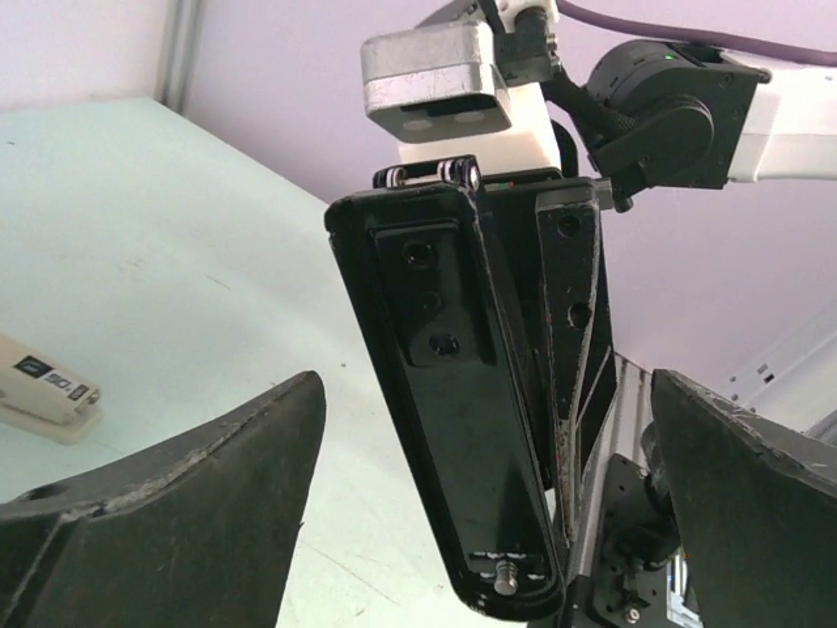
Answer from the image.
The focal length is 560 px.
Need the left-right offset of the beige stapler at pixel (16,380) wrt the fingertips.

11.4 inches to the left

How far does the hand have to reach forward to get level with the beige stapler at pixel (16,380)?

Roughly 4.2 inches

